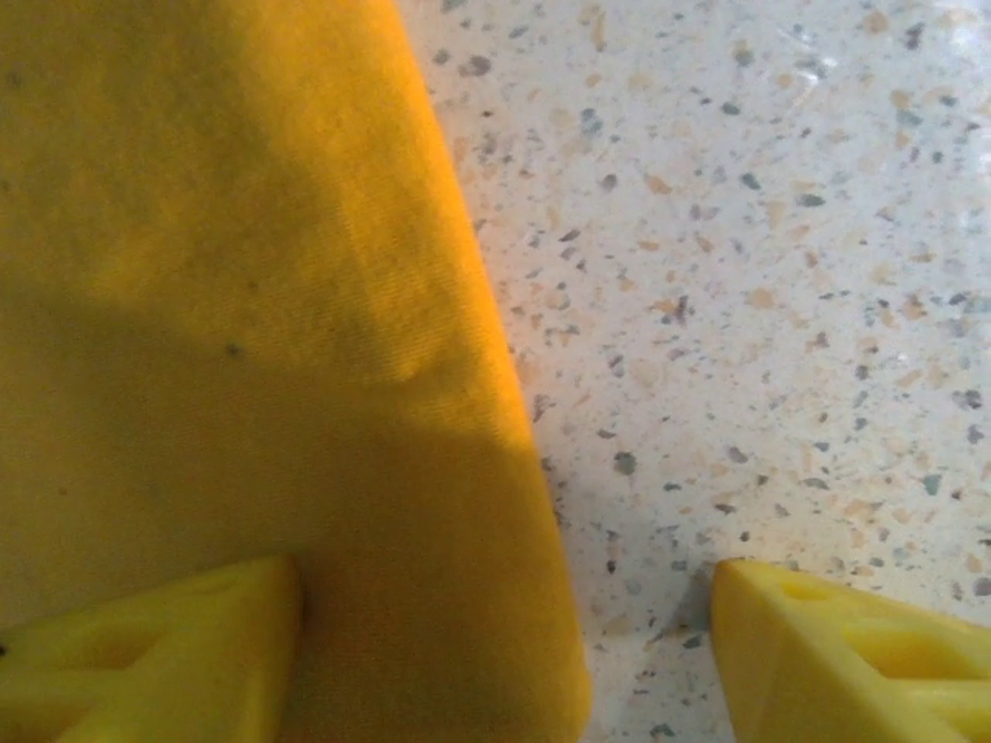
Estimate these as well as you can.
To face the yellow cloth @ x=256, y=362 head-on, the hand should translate 0.04 metres left and 0.03 metres up.
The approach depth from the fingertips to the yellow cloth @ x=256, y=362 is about 0.02 metres.
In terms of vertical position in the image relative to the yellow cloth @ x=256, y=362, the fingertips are further down.
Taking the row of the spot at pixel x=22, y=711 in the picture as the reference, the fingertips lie above it.
